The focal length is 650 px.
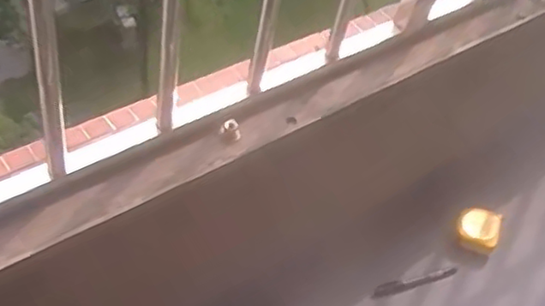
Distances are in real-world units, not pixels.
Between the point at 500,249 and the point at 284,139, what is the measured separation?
0.478 m

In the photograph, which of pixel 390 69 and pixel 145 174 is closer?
pixel 145 174

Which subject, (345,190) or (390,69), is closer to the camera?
(390,69)

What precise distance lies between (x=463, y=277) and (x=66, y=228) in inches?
24.40

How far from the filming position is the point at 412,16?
0.817 m

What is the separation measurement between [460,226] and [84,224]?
618mm

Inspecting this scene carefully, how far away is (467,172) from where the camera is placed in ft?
3.501

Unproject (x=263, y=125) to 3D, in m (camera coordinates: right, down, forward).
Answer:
(-0.010, -0.030, 0.716)

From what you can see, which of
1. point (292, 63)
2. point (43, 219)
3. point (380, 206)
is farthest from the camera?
point (380, 206)

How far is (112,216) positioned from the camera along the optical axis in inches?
24.09

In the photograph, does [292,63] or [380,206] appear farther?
[380,206]

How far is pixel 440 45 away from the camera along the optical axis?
84.6cm

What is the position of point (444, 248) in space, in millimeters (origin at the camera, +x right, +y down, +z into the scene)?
(262, 145, 993)

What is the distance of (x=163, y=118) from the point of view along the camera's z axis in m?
0.658

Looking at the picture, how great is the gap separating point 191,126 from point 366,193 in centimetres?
40.7

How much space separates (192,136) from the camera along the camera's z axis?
686mm

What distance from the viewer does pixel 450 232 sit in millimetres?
1001

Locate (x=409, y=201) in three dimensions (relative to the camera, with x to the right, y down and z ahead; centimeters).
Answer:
(21.3, 7.5, 101.3)

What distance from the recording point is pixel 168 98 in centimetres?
64.0

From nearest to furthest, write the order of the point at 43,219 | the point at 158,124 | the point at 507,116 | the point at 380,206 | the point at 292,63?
the point at 43,219 → the point at 158,124 → the point at 292,63 → the point at 380,206 → the point at 507,116

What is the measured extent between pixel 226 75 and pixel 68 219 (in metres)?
0.257

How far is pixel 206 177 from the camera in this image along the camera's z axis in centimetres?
67.9

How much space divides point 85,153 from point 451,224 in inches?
23.65
